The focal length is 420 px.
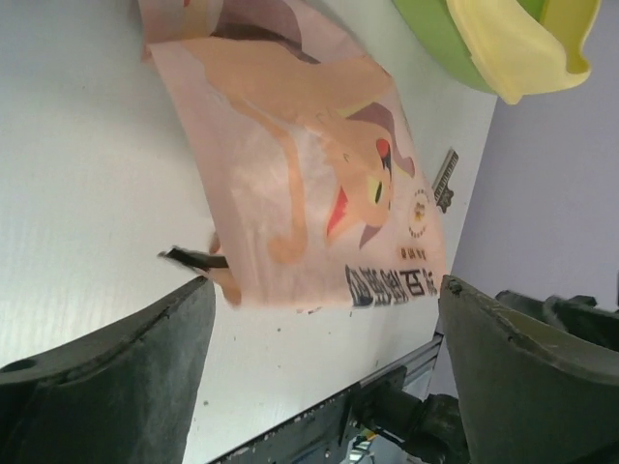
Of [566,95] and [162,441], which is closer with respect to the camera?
[162,441]

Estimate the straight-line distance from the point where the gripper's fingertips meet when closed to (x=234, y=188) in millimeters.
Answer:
53

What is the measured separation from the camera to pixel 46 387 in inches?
2.47

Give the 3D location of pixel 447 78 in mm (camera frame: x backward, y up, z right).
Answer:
(-554, 208, 187)

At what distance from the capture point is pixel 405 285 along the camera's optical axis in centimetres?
28.8

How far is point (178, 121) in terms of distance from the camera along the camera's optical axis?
24.7 centimetres

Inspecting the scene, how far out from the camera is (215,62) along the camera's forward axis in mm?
191

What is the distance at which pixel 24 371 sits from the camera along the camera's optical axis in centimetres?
6.9

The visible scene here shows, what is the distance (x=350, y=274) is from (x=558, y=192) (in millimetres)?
706

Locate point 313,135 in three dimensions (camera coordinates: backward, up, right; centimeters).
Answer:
(-21.2, 4.9, 0.2)

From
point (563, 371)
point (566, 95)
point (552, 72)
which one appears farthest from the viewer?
point (566, 95)

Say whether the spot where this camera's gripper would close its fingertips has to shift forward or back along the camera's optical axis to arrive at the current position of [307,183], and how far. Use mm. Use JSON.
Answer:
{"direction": "forward", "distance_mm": 53}

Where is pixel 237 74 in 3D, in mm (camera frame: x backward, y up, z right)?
(-195, 73, -33)

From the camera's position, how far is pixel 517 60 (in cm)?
41.0

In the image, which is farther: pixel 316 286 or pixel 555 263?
pixel 555 263

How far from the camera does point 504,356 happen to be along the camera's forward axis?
9.1cm

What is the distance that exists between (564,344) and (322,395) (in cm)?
44.6

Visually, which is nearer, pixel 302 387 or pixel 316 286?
pixel 316 286

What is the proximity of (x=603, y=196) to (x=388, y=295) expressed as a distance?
0.673m

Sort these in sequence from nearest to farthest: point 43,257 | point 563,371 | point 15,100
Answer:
point 563,371, point 15,100, point 43,257

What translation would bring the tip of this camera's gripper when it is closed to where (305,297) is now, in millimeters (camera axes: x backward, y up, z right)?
(-38, -11, -8)

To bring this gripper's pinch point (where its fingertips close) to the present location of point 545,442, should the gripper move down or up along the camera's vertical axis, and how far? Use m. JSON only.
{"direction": "down", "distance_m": 0.021}

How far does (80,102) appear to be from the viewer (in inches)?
7.98

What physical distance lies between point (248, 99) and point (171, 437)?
0.141 m

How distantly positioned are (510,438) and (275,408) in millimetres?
360

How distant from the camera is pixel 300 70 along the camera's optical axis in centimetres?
23.6

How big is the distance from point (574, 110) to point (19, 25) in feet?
2.800
